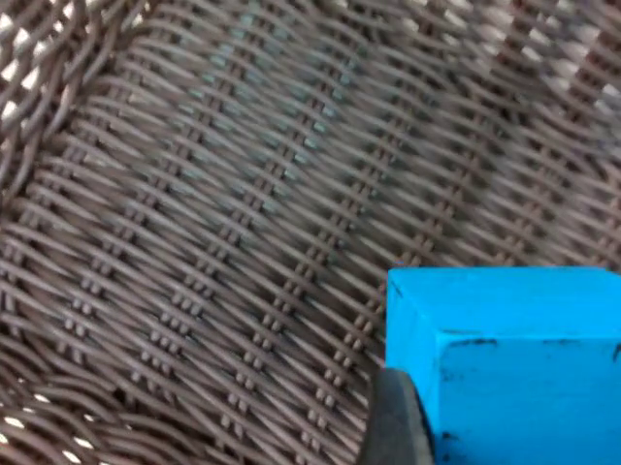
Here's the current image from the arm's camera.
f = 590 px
Input: So how much further back is the surface at [78, 43] than the blue cube near [505, 359], then?
Output: ~6.1 cm.
Input: Does the surface at [444, 152] lie beyond 40 cm of the camera?
Output: No.
Input: Guess how far the surface at [606, 133] is from the lens.
Output: ~16.2 cm.
Input: Could you estimate how far the surface at [158, 280] is from the camera?
Output: ~16.4 cm.
